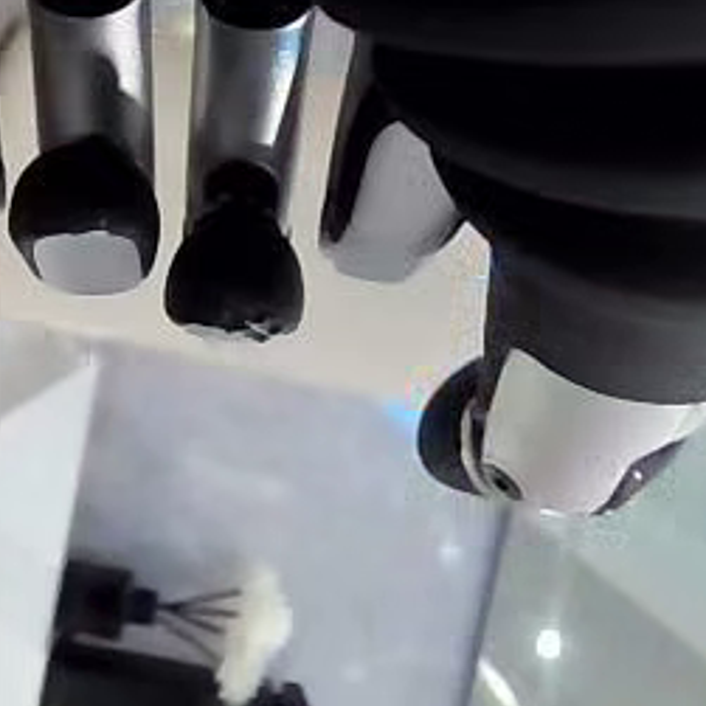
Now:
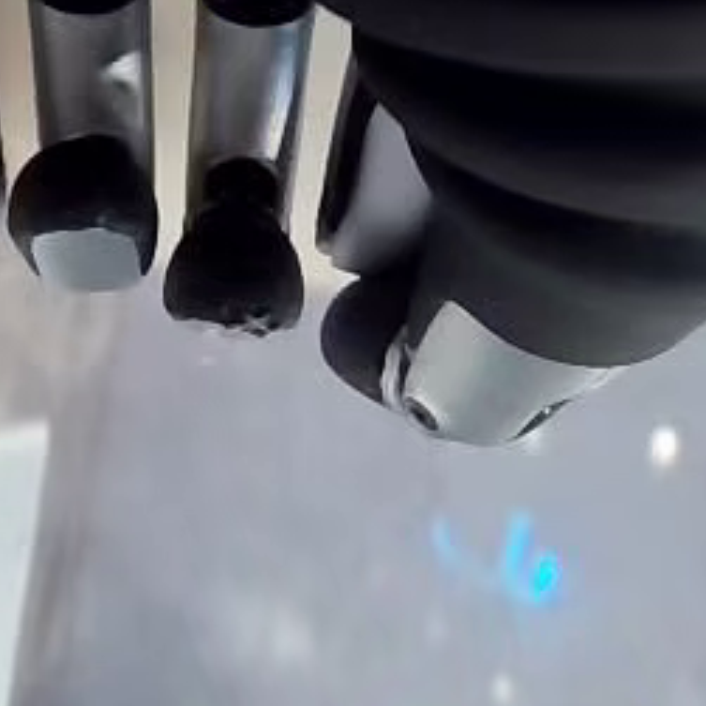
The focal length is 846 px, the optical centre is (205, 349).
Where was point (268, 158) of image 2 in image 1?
on the gripper
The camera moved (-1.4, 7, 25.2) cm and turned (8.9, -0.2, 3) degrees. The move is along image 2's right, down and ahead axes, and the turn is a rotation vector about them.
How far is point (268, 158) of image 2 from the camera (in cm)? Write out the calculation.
Match in image 1: it moves with the camera, so can't triangulate
Estimated depth ≈ 12.2 cm
